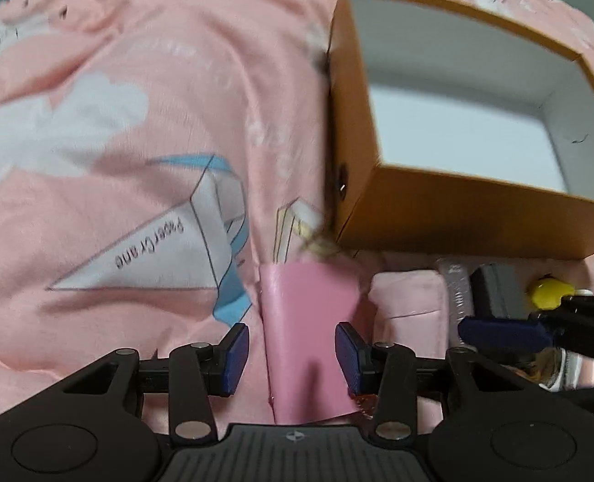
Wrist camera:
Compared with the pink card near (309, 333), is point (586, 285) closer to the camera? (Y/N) N
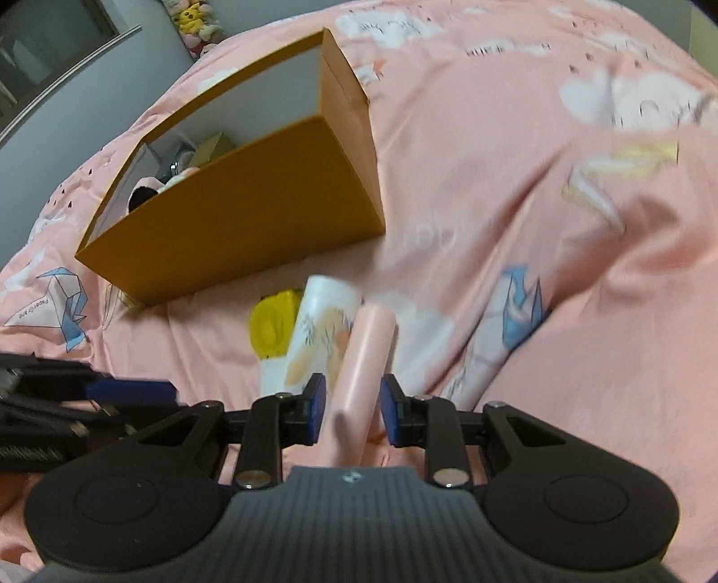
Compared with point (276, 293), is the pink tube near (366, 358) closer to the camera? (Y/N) Y
